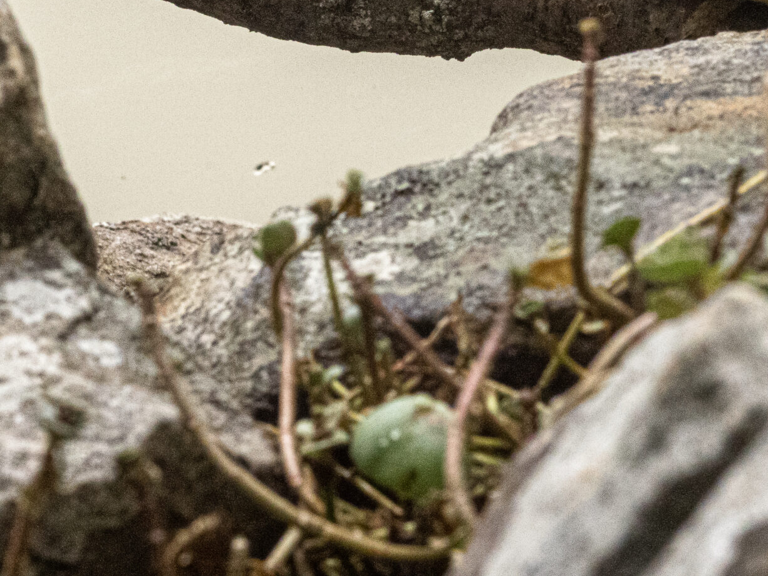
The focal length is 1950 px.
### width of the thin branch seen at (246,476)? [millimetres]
around 4 mm

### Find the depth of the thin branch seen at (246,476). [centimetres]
around 34.2 cm

